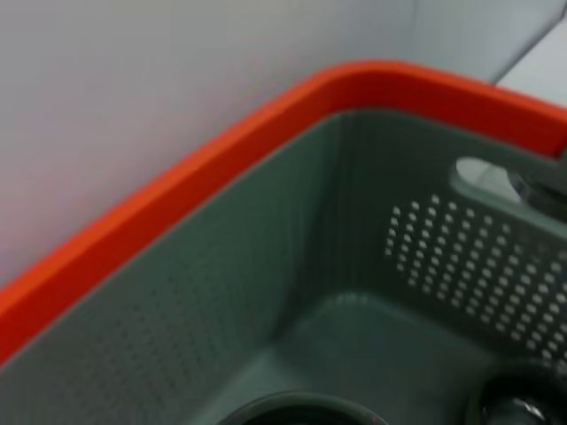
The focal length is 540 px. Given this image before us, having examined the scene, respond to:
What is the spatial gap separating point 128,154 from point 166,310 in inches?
3.07

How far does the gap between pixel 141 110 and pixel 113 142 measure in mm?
18

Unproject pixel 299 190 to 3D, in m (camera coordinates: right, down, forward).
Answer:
(0.012, -0.014, 0.300)

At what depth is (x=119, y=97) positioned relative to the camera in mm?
226

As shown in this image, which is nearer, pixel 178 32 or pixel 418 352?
pixel 178 32

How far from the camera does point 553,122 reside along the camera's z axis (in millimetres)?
241

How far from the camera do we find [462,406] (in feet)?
1.133

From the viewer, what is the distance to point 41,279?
7.84 inches

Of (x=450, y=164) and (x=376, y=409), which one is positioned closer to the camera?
(x=450, y=164)

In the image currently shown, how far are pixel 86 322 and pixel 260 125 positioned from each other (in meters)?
0.113

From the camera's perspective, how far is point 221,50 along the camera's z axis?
0.252 metres

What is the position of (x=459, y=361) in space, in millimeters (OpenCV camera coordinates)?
(121, 98, 364)

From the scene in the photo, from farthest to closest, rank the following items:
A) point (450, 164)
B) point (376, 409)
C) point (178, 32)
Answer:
point (376, 409) > point (450, 164) > point (178, 32)

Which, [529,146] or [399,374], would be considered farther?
[399,374]

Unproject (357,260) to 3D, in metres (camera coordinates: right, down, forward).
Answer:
(0.055, 0.031, 0.370)

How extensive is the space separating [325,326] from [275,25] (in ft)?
0.691

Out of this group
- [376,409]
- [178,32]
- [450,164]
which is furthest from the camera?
[376,409]

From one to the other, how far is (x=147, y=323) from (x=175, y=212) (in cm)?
6.3

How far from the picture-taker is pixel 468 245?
0.312m

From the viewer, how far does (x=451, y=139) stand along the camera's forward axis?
273mm

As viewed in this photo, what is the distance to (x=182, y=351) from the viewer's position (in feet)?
0.971

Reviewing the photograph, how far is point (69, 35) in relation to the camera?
200 mm

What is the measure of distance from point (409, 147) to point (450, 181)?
29 mm
